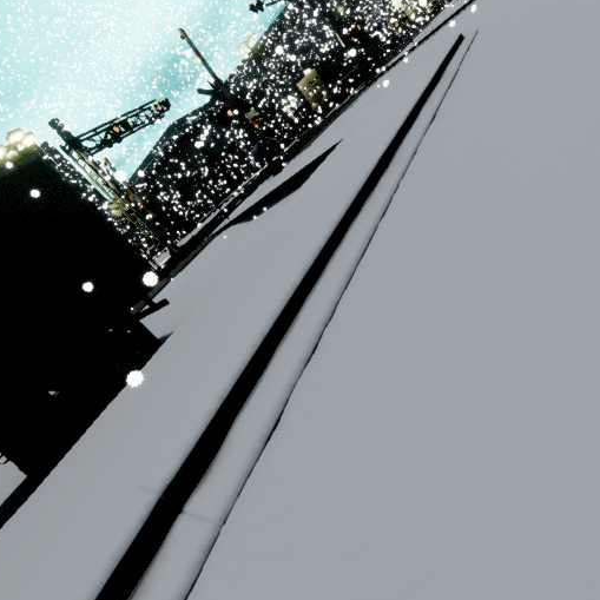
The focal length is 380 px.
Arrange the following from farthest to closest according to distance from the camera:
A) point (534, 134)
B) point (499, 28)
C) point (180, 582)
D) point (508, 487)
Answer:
point (499, 28), point (534, 134), point (180, 582), point (508, 487)

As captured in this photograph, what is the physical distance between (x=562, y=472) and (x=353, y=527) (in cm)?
82

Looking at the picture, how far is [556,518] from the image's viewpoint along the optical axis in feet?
4.03

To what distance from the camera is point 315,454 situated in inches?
83.4

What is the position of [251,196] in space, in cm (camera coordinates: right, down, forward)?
(-235, -503, 1778)

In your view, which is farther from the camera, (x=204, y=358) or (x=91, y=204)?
(x=91, y=204)

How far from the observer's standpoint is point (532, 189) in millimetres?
2678

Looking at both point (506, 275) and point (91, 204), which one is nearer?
point (506, 275)

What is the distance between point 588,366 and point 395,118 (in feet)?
21.7

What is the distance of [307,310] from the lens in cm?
343

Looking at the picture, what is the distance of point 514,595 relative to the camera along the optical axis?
3.80 ft

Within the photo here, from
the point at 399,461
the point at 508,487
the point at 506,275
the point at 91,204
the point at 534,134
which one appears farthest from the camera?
the point at 91,204

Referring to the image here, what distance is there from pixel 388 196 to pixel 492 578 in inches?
153

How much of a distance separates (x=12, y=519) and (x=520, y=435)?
4.84 metres

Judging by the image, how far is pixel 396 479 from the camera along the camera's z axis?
167 centimetres

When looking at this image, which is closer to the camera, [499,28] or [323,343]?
[323,343]

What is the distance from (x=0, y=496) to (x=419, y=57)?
22792 millimetres

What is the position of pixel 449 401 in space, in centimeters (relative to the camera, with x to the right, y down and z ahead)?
(68, 46, 180)

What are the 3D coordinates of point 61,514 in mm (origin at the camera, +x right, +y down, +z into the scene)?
(-1936, 1728, 3085)

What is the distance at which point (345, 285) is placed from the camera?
3.46 m

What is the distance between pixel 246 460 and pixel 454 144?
422 centimetres

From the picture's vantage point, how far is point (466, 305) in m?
2.22

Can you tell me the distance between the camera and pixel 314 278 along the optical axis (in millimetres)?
3794
